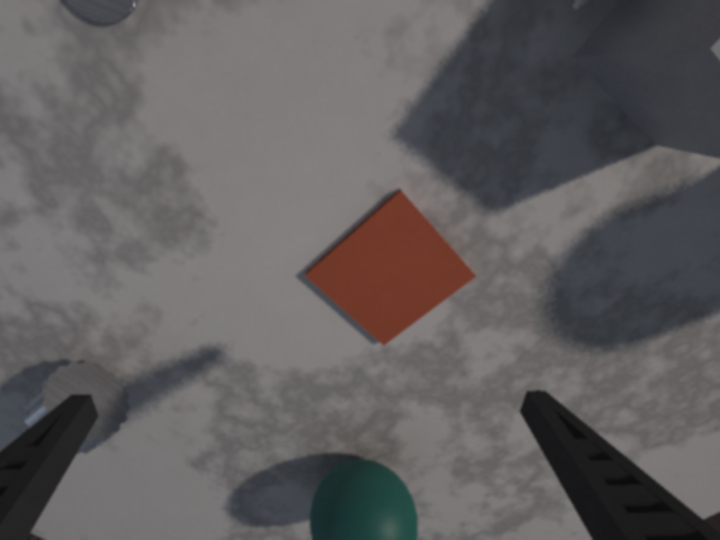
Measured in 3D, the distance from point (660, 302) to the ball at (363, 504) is 172 millimeters.
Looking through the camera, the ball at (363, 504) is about 187 millimeters away.
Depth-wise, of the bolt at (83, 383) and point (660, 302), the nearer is the bolt at (83, 383).
